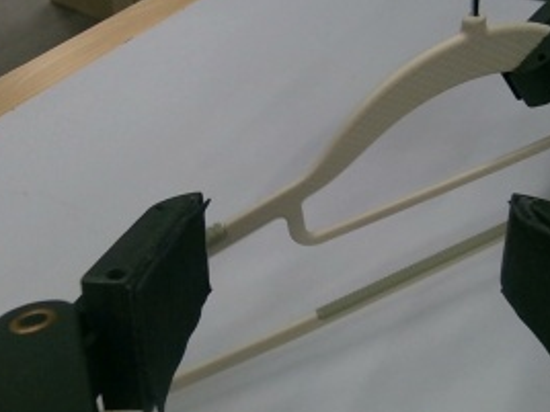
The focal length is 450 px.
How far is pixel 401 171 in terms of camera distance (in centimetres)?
29.7

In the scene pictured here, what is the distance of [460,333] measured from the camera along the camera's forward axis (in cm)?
22.2

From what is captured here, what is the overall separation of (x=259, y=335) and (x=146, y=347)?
0.168m

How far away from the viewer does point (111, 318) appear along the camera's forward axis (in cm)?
7.1

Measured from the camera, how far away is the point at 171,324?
0.082 m

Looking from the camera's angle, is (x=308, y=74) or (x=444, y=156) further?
(x=308, y=74)

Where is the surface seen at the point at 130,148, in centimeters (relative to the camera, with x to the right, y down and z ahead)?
(-10.8, -4.3, 34.2)

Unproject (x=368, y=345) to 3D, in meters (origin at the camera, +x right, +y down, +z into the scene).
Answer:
(0.048, 0.071, 0.224)

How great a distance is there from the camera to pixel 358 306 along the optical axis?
0.237m

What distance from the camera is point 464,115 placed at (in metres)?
0.326

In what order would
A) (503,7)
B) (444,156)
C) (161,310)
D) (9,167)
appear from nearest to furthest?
(161,310), (444,156), (9,167), (503,7)

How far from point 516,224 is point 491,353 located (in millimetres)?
156

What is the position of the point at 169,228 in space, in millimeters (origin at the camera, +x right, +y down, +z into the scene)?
(-20, 4, 85)

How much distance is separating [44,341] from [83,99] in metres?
0.364

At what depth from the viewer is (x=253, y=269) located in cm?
26.1

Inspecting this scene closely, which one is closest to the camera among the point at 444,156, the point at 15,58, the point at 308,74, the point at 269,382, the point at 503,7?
the point at 269,382

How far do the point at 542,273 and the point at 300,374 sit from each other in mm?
159

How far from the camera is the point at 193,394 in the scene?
219mm

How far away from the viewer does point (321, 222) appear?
0.909 ft

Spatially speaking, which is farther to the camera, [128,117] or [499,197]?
[128,117]

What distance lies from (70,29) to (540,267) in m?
1.965

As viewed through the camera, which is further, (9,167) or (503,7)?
(503,7)

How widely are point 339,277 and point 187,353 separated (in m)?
0.090
